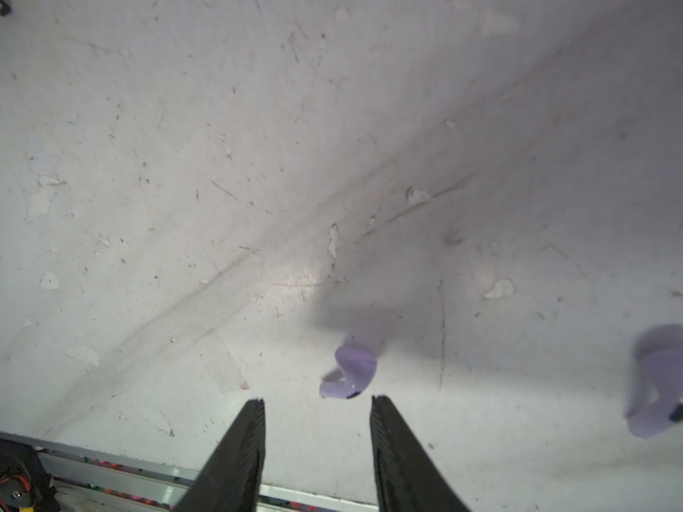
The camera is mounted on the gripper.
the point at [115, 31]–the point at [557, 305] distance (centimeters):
18
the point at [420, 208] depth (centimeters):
10
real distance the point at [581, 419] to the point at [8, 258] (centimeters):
29
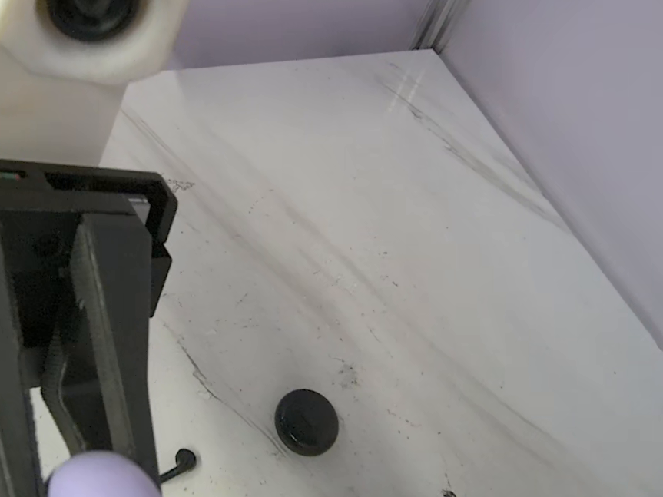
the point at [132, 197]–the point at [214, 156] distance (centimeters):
42
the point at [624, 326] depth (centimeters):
60
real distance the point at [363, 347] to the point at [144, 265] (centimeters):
37
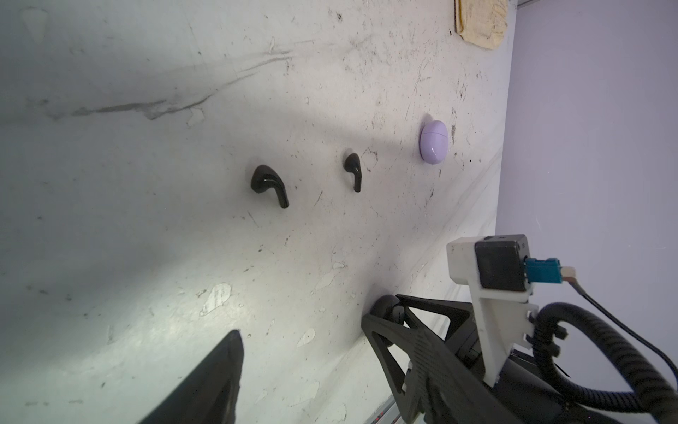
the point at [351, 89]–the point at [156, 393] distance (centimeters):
23
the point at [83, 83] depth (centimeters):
10
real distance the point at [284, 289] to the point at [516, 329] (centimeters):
16
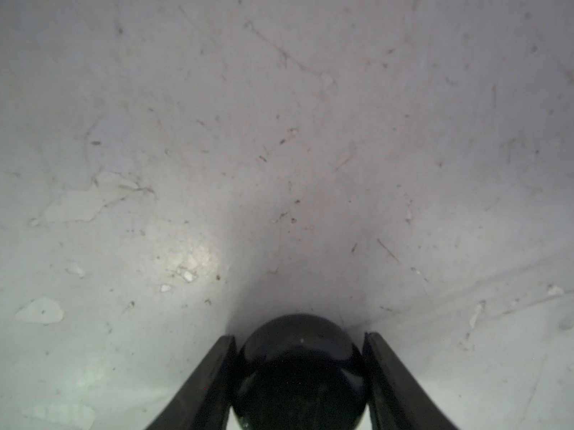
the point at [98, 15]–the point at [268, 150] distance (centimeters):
6
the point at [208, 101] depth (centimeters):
8
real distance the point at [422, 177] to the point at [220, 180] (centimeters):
7
